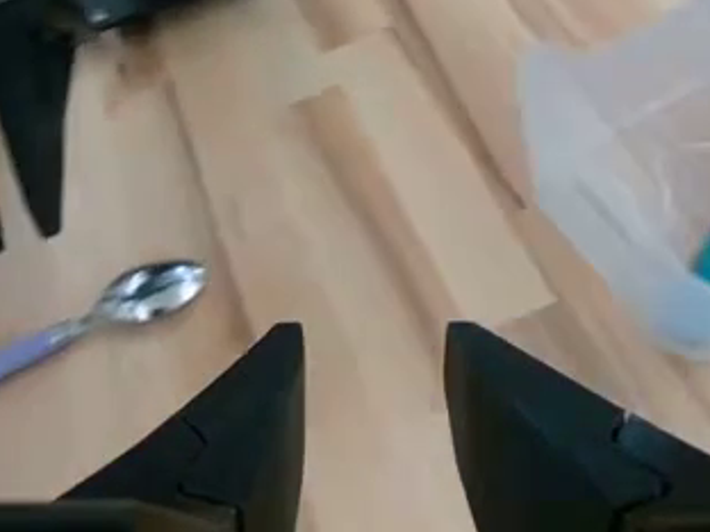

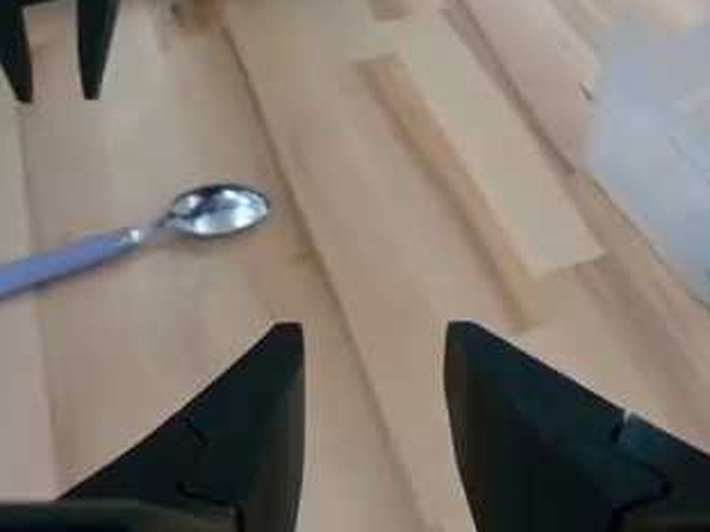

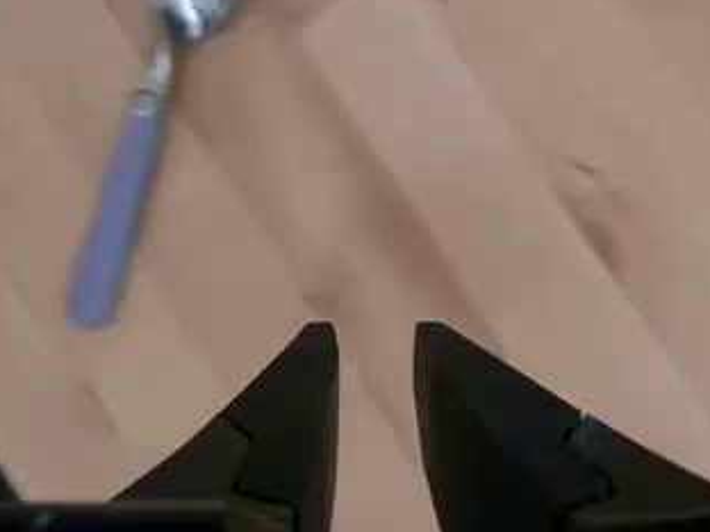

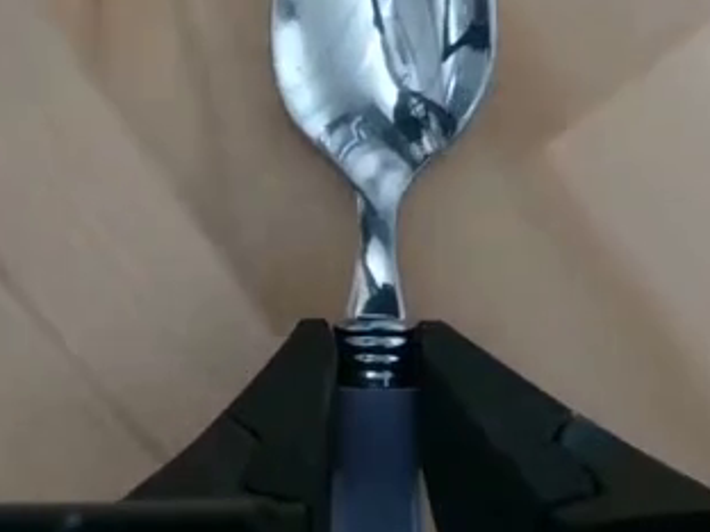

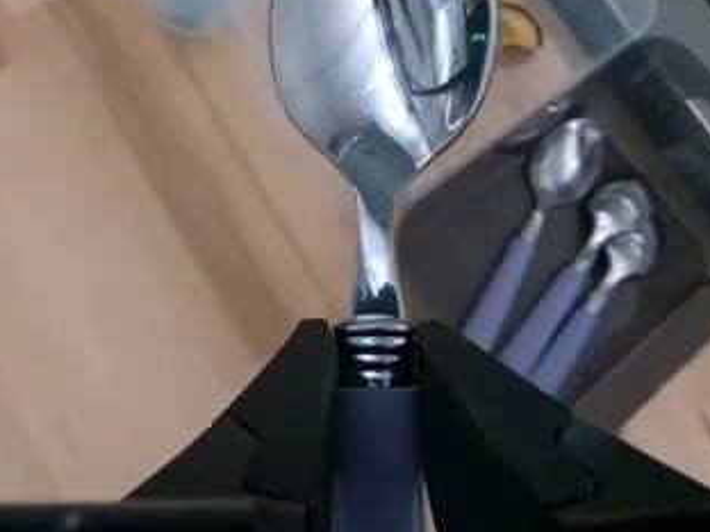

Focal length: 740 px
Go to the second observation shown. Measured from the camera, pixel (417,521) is 30 cm away.
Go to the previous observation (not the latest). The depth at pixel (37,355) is 11 cm.
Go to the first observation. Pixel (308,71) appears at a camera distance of 43 cm.
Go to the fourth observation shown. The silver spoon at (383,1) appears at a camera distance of 10 cm.
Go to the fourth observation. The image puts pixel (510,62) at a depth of 12 cm.
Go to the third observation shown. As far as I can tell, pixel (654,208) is 24 cm from the camera.
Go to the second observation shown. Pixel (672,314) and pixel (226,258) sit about 21 cm from each other.
